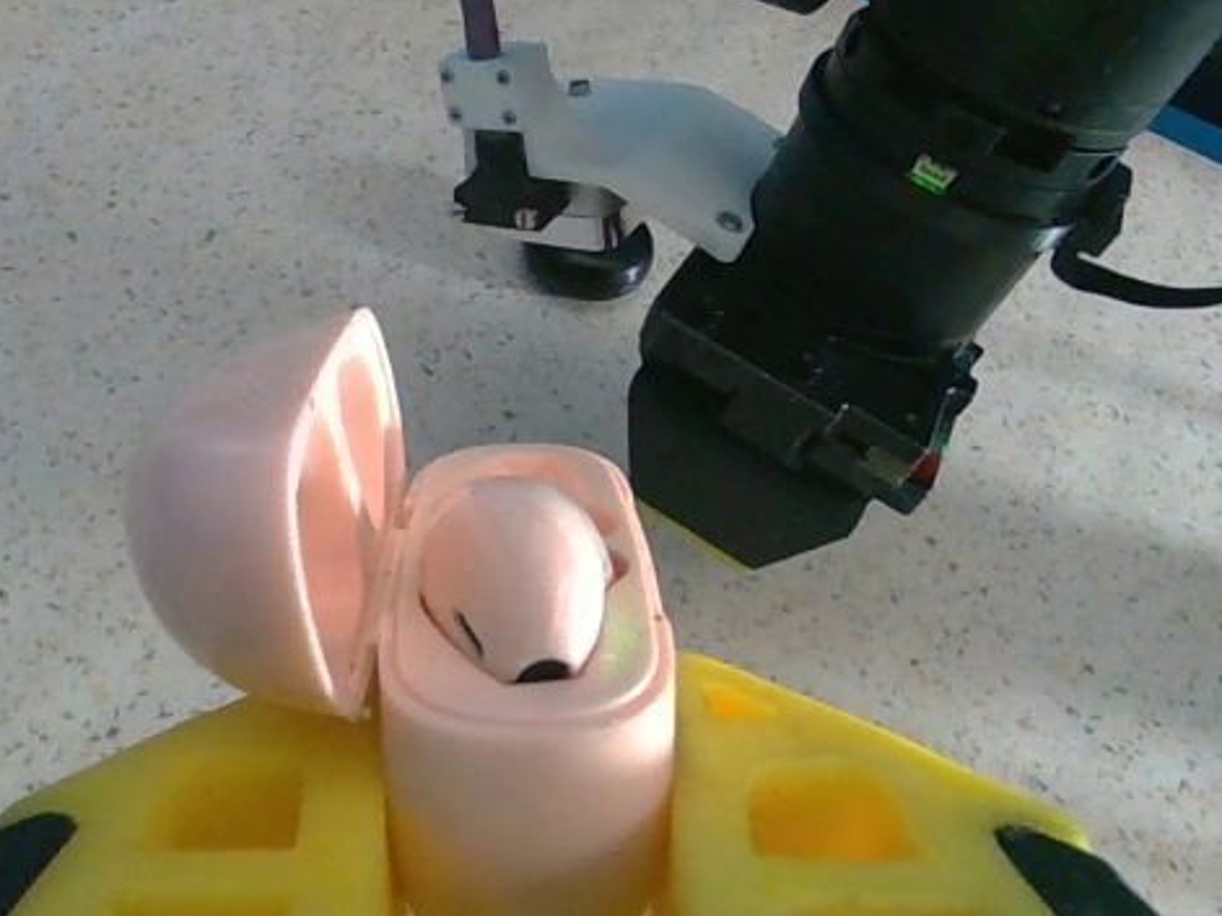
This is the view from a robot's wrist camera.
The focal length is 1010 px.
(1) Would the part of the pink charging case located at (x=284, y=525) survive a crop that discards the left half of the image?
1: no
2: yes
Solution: 1: no
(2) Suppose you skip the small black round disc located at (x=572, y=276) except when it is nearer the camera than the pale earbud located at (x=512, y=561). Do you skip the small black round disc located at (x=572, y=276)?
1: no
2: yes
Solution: 2: yes
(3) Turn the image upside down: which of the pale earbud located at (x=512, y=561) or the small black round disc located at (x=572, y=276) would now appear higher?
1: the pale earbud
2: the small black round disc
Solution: 1: the pale earbud
